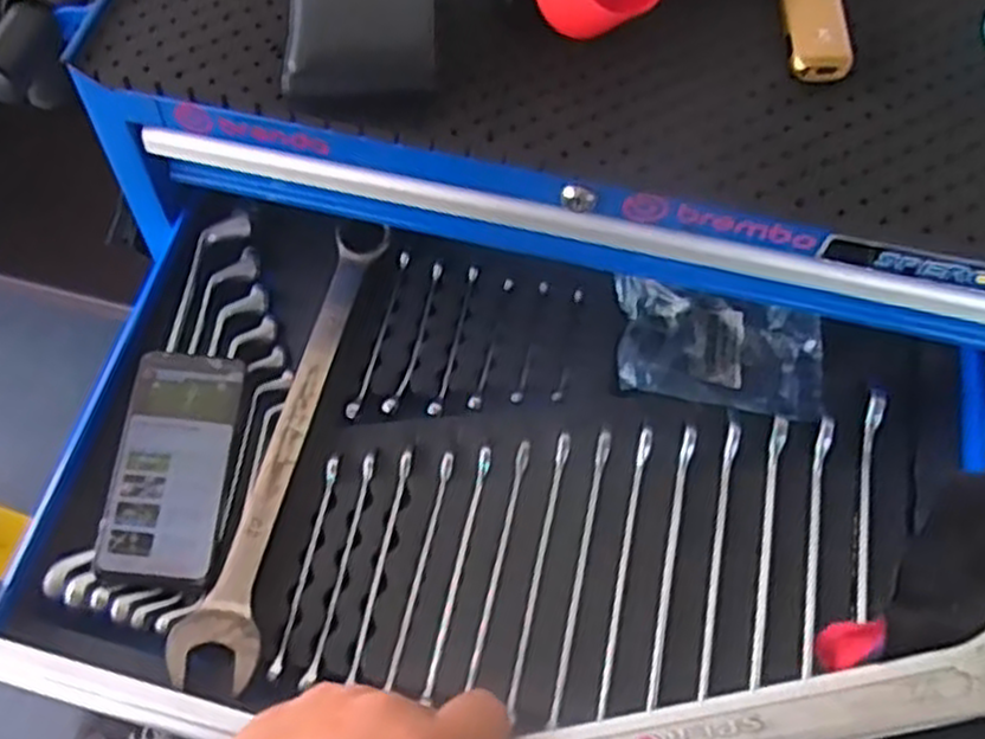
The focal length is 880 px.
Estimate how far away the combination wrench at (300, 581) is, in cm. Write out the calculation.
Edge pixels: (337, 455), (273, 680)
True size across the view: about 15.1 cm
Size in the image = sqrt((337 - 273)^2 + (680 - 455)^2) = 234 px
Distance from the camera = focal length * true size / size in the image = 880 * 15.1 / 234 = 56.8 cm
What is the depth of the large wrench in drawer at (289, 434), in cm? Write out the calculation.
Edge pixels: (378, 227), (232, 692)
True size across the view: about 33.4 cm
Size in the image = sqrt((378 - 232)^2 + (692 - 227)^2) = 487 px
Distance from the camera = focal length * true size / size in the image = 880 * 33.4 / 487 = 60.4 cm
